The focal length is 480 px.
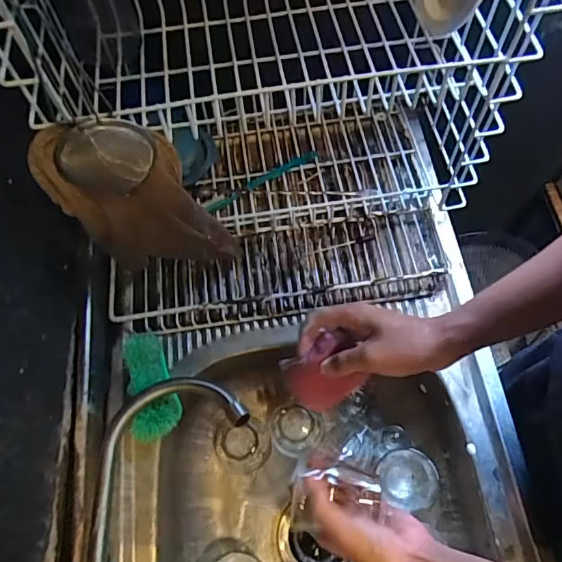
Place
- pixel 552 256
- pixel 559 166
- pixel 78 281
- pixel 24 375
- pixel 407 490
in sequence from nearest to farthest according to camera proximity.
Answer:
1. pixel 552 256
2. pixel 24 375
3. pixel 78 281
4. pixel 407 490
5. pixel 559 166

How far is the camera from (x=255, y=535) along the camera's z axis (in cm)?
65.0

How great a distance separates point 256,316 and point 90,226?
233 mm

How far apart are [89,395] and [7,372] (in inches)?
5.20

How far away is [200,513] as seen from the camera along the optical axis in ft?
2.129

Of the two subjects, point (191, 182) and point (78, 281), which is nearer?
point (78, 281)

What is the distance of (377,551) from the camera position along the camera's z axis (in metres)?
0.432

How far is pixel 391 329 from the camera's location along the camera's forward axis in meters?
0.436

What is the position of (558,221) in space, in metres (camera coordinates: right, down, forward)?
(0.619, -0.133, 1.069)

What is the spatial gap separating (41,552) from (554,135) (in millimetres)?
1044

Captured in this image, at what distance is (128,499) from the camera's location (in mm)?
546

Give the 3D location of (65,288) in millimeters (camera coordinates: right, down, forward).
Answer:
(-248, 9, 553)

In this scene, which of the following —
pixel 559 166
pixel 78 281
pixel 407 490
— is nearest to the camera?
pixel 78 281

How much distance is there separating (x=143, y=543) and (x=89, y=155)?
1.362 feet

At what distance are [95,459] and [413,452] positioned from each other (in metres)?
0.383

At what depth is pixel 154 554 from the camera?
527mm

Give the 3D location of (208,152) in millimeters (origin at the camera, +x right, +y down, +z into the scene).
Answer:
(-110, -197, 732)

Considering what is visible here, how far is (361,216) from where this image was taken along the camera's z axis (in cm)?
67.0

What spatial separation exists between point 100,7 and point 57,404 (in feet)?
1.461

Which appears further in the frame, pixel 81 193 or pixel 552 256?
pixel 81 193

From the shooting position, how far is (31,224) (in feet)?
1.635

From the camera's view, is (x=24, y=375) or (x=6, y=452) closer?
(x=6, y=452)

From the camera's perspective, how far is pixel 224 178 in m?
0.712
